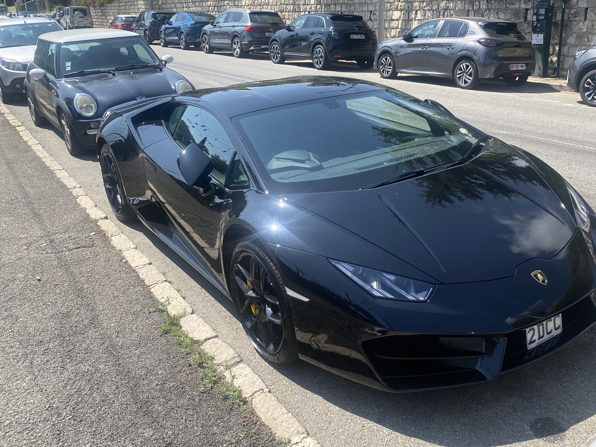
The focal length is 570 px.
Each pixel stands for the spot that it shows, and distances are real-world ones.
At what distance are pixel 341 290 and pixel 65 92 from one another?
22.4 ft

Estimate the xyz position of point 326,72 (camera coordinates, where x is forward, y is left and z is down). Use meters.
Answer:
(17.66, -0.89, -4.70)

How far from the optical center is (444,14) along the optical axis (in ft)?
61.7

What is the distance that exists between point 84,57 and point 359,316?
7.74m

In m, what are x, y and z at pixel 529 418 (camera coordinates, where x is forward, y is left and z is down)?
(2.59, -1.05, 0.88)

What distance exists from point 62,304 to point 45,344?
535 millimetres

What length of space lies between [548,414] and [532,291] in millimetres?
571

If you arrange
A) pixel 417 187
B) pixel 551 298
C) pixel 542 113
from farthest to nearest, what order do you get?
pixel 542 113 > pixel 417 187 > pixel 551 298

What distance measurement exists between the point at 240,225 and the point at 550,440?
72.7 inches

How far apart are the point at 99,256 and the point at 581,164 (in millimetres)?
5402

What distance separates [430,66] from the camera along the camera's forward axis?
14164mm

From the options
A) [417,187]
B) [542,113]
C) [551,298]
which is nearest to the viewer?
[551,298]

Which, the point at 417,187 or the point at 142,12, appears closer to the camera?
the point at 417,187

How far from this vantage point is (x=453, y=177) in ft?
10.6

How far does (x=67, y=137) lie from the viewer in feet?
27.4

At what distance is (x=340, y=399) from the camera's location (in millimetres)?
2902

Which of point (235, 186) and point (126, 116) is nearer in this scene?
point (235, 186)

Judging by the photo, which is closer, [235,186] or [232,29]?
[235,186]

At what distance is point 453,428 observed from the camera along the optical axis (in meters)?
2.60

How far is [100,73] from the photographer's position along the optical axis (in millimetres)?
8609

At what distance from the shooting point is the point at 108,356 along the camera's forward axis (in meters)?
3.44

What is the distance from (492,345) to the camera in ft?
8.11

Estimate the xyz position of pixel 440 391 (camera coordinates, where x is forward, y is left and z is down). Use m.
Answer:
(2.86, -0.71, 0.84)
